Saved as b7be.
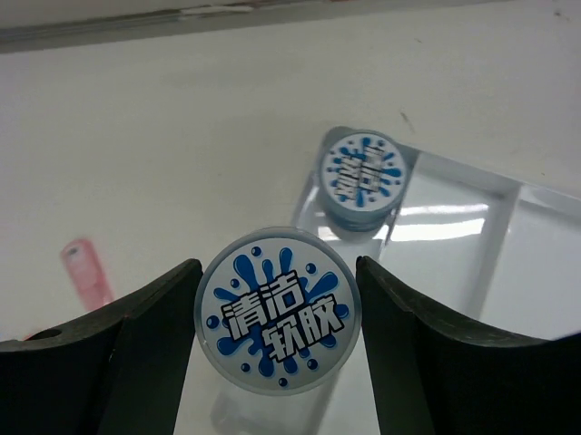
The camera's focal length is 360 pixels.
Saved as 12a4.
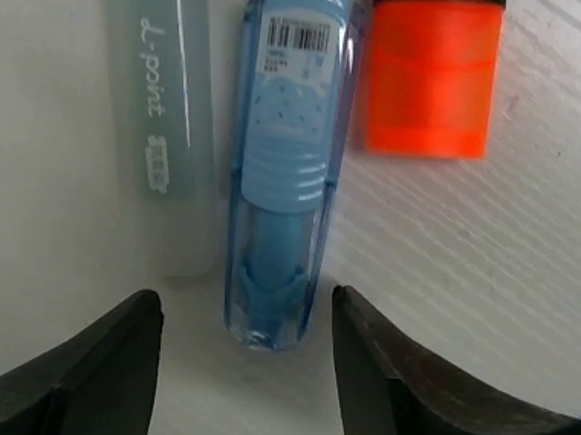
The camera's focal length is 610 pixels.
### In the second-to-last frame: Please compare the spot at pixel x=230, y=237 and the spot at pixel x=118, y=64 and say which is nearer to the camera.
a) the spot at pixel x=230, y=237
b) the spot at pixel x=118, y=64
a

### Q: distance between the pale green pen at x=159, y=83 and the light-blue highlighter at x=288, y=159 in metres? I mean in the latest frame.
0.034 m

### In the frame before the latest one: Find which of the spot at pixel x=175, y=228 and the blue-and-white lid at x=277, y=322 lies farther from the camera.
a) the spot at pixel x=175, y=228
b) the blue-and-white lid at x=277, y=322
a

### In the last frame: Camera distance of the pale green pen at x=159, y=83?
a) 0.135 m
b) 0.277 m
a

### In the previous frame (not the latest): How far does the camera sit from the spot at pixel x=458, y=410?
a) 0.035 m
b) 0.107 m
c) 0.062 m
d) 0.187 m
c

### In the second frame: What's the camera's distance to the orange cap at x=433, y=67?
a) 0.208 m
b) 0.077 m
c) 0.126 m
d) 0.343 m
c

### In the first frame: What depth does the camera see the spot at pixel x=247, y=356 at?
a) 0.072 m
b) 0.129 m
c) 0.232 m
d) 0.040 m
b

